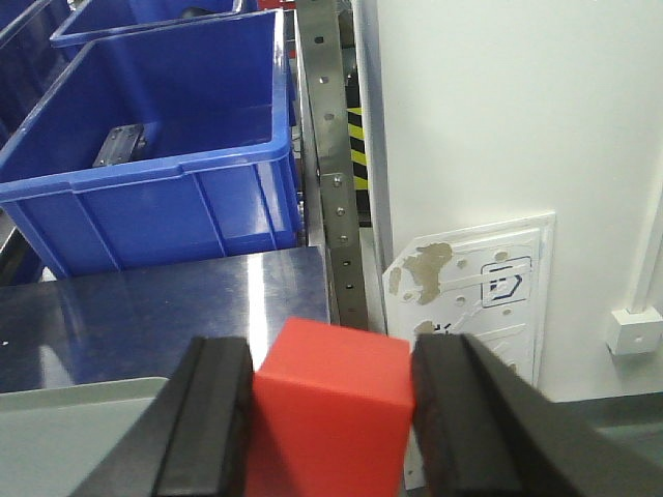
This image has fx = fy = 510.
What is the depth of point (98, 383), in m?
0.468
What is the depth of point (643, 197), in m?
0.899
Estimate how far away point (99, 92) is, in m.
0.896
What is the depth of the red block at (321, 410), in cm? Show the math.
Real size ≈ 2.9 cm
Edges: (254, 406), (411, 416)
Size in the image = √((411 - 254)² + (416 - 406)²) = 157 px
Depth = focal length · real size / size in the image = 510 · 2.9 / 157 = 9.4 cm
